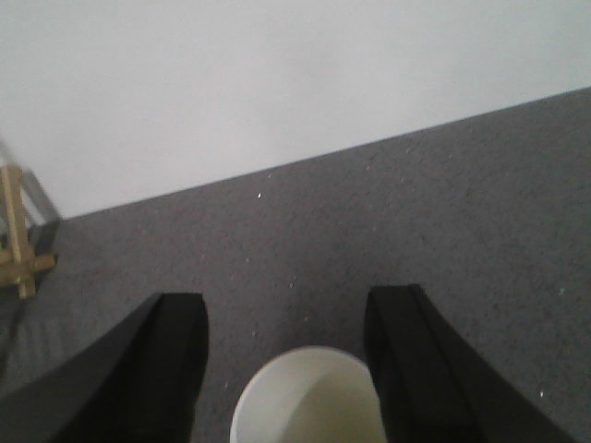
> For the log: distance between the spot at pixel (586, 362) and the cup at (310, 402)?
8.6 inches.
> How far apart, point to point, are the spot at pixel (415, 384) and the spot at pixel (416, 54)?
19.6 inches.
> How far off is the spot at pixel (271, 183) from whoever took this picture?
23.8 inches.
